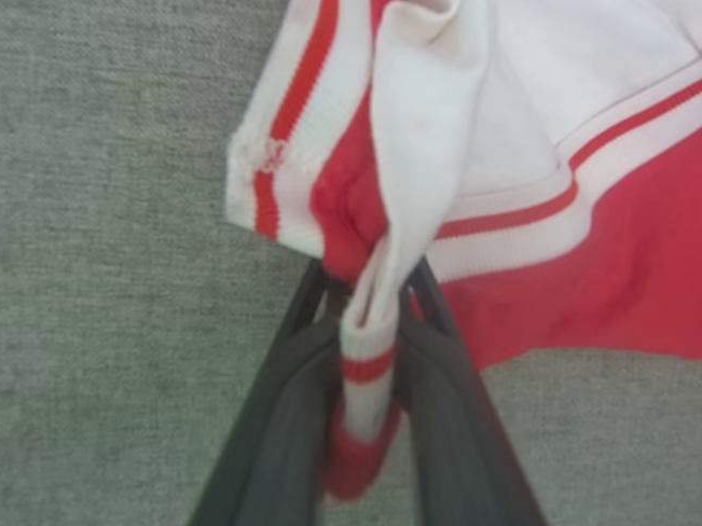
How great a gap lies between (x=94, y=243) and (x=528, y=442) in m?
0.124

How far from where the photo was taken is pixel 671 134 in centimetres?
13.6

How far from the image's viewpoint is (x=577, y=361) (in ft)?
0.489

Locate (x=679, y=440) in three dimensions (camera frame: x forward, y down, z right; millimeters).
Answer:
(161, 56, 102)

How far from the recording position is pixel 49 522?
0.128 metres

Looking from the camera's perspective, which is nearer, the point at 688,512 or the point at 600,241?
the point at 600,241

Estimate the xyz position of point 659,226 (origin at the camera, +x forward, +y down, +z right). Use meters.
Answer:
(0.141, -0.010, 0.086)

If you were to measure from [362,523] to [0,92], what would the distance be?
0.135m

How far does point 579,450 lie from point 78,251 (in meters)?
0.143

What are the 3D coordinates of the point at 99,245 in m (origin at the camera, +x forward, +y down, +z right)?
(0.121, -0.004, -0.056)

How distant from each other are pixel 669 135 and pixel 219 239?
0.122 m

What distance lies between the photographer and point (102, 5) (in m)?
0.117

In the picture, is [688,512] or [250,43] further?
[688,512]

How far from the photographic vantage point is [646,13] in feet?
0.425

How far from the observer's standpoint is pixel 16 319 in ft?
0.393

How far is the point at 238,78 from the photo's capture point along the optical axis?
0.124 m

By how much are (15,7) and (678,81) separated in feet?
0.541

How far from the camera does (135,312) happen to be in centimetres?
12.4

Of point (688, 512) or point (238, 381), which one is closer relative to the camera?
point (238, 381)

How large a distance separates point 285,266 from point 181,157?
0.035 meters

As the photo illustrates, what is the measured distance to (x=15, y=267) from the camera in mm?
118
